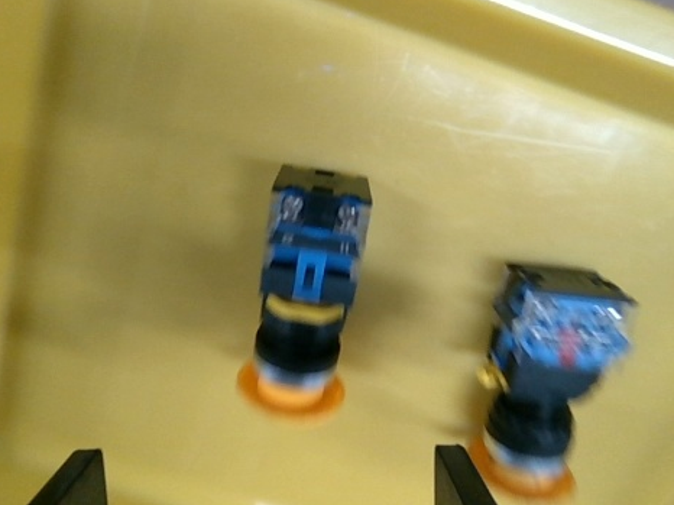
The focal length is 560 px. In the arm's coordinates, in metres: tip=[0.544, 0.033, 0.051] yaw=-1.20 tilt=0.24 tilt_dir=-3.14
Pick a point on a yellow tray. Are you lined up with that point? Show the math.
Yellow tray: at (122, 65)
Spot straight below the gripper: (279, 412)
Offset right in the picture ≈ -0.052 m
Offset up in the picture ≈ 0.108 m
Picture right, in the arm's axes = (cos(yaw), sin(yaw)) = (cos(-1.20), sin(-1.20)) = (0.362, -0.932)
Picture up, in the arm's axes = (-sin(yaw), cos(yaw)) = (0.932, 0.362)
Move = offset right × picture right + offset up × picture up = -0.052 × (0.362, -0.932) + 0.108 × (0.932, 0.362) = (0.082, 0.088) m
Target = tip + move = (0.544, 0.033) + (0.082, 0.088) = (0.626, 0.121) m
Distance to move = √(0.082² + 0.088²) = 0.120 m
Lined up (within 0.02 m)? 0.120 ≥ 0.02, so no
